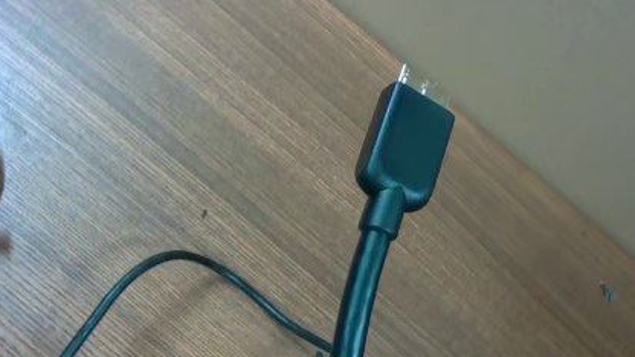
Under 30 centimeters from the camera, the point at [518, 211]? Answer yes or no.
no

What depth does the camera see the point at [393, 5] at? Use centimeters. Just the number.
45.5

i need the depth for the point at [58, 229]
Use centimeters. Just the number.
29.7

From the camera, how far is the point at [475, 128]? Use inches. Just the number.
18.6

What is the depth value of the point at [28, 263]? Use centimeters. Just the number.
28.3

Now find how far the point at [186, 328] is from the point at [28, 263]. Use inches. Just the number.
3.8

